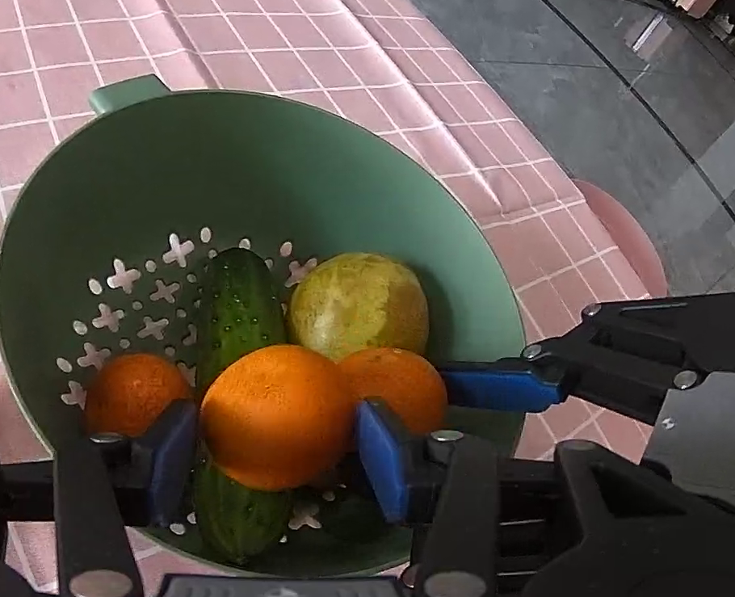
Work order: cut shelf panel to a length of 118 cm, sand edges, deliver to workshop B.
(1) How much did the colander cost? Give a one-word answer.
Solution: Unknown
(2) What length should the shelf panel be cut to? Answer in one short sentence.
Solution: The shelf panel should be cut to 118 cm.
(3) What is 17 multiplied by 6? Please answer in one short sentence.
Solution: 17 multiplied by 6 is 102.
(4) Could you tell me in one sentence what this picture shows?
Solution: Black gripper fingers with blue pads reach around an orange fruit over a green colander that also holds other produce, on a pink checked tablecloth.
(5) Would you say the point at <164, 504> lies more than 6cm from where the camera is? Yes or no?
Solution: Yes.
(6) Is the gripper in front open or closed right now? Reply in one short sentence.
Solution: It is partly open, with its blue-padded fingers on either side of an orange fruit.
